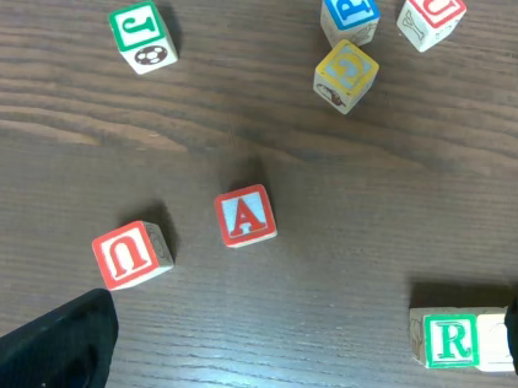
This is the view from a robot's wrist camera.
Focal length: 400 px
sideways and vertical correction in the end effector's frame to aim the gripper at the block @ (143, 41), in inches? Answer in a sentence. It's 4.1 in left and 1.4 in up.
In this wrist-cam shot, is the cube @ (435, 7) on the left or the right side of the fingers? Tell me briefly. Right, no doubt.
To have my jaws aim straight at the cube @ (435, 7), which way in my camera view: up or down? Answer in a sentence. Head up to aim at the cube @ (435, 7).
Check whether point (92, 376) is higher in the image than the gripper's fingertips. No.
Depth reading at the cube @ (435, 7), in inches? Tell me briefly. Roughly 10.3 in from the viewpoint.
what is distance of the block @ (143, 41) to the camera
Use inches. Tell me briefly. 9.9 in or so.
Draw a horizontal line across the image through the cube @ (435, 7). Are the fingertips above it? No.
